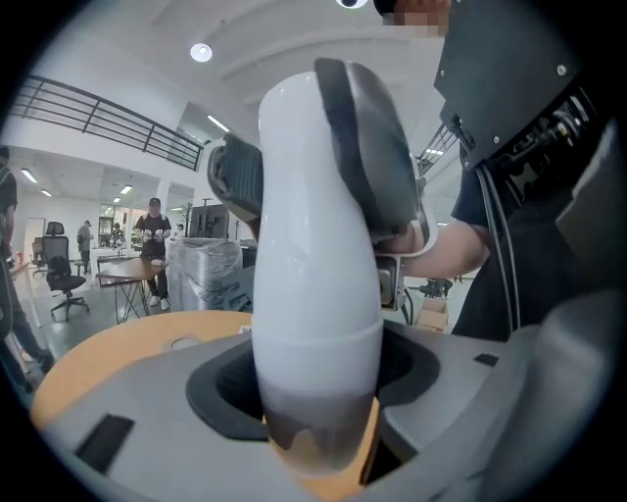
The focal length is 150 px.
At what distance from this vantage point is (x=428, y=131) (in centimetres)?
448.4

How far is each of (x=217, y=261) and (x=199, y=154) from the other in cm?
607.4

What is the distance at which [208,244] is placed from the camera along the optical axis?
5.020ft

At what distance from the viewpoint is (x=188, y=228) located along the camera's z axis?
12.164 ft

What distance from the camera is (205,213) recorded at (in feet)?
11.472

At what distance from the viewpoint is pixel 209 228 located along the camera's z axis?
3.494 meters

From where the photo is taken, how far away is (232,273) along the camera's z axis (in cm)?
176.9

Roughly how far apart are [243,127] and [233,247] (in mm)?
7856

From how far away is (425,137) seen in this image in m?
4.867

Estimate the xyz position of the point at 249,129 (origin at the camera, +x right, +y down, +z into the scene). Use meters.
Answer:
(-3.427, -6.362, 6.313)

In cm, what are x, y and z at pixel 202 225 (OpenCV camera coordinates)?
(-303.7, -62.9, 346.7)

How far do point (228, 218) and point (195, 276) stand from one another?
2.457 m

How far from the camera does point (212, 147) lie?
429.1 cm

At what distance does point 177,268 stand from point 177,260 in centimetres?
10.0

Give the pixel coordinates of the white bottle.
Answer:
(315, 293)
